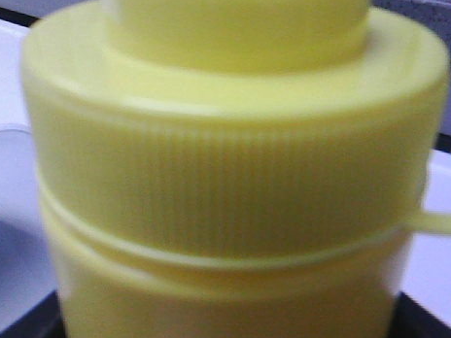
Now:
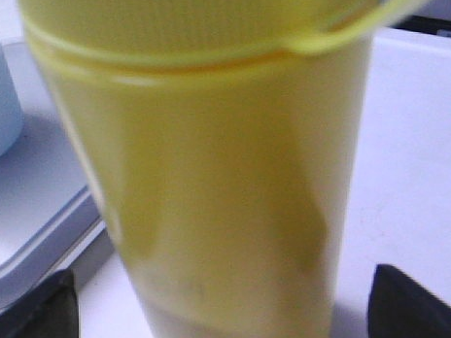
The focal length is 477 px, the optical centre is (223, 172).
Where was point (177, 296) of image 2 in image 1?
out of view
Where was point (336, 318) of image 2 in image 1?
out of view
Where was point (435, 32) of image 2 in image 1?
[450, 150]
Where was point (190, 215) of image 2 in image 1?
out of view
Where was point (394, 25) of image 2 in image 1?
hidden
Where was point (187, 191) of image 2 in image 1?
out of view
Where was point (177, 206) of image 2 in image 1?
out of view
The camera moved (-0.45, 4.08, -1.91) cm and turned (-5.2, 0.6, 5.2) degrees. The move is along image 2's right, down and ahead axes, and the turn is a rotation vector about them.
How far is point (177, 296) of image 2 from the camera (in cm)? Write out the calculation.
Same point in image 1: out of view, so can't triangulate
Estimated depth ≈ 11.6 cm
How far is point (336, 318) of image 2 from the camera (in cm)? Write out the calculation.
Same point in image 1: out of view, so can't triangulate
Estimated depth ≈ 19.2 cm
